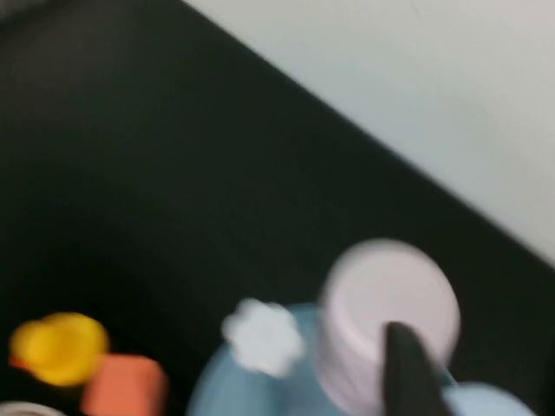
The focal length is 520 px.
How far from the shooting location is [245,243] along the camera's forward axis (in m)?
0.398

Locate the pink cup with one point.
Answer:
(386,303)

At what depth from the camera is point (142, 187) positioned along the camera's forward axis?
1.389 feet

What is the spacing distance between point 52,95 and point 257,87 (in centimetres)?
18.6

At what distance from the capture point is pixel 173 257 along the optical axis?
1.278 ft

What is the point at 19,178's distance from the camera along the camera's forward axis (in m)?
0.431

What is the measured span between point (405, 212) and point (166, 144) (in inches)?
8.20

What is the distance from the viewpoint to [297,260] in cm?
39.4

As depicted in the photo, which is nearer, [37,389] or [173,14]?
[37,389]

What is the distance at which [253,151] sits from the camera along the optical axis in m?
0.451

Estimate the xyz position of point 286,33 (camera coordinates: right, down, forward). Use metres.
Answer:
(0.015, -0.165, 0.478)

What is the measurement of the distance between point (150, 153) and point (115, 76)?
4.05 inches

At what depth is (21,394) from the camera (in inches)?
13.73

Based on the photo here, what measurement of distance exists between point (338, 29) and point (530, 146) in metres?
0.174

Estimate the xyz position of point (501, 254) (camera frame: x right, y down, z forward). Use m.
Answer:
(0.183, 0.032, 0.418)

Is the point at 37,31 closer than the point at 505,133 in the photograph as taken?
No

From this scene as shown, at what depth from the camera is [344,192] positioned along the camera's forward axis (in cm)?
43.2
